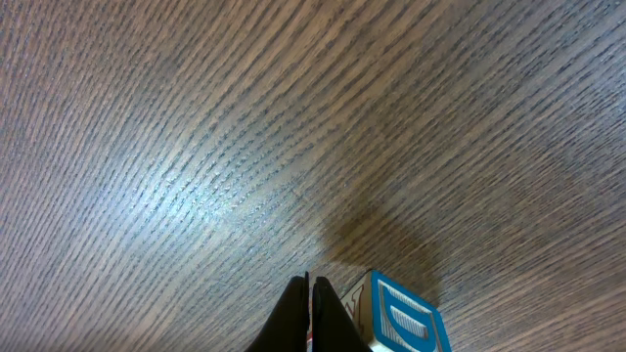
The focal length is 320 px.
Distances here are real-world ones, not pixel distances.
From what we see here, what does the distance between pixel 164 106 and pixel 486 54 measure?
93 mm

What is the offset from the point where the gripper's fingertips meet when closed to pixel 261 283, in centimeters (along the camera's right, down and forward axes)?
(-1.8, 0.5, 2.3)

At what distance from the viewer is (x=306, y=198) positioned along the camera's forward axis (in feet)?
0.336

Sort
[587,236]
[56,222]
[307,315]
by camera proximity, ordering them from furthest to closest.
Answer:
[56,222] → [587,236] → [307,315]

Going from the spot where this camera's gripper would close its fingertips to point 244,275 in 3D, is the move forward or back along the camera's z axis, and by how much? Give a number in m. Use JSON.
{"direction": "forward", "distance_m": 0.023}

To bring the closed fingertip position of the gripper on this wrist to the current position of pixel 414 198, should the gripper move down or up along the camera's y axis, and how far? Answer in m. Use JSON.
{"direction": "up", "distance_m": 0.028}

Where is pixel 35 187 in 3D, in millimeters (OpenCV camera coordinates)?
(-104, 4, 119)

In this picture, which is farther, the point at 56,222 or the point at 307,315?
the point at 56,222

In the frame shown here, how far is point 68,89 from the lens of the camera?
10.2cm

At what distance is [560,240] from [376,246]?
0.179 feet

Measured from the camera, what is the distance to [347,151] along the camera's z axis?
95 millimetres

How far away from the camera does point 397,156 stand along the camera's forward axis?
93mm

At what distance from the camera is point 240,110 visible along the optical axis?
96 mm

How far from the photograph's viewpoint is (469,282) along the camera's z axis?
104 millimetres

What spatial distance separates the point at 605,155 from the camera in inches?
3.30

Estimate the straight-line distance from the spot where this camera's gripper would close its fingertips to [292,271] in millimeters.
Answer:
20

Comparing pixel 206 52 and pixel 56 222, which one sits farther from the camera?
pixel 56 222

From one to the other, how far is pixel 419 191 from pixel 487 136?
24 mm

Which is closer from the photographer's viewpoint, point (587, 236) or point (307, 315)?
point (307, 315)

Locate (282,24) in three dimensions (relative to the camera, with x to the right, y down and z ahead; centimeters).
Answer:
(-0.7, -4.1, 8.5)

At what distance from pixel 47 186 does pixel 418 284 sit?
0.459ft

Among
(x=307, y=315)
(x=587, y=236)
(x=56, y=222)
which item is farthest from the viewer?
(x=56, y=222)

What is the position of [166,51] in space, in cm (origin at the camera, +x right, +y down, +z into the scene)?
(-4.2, -3.7, 9.3)

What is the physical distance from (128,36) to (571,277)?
154mm

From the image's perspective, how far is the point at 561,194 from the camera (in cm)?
8.9

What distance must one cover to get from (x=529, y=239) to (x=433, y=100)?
2.07 inches

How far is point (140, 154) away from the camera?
107 millimetres
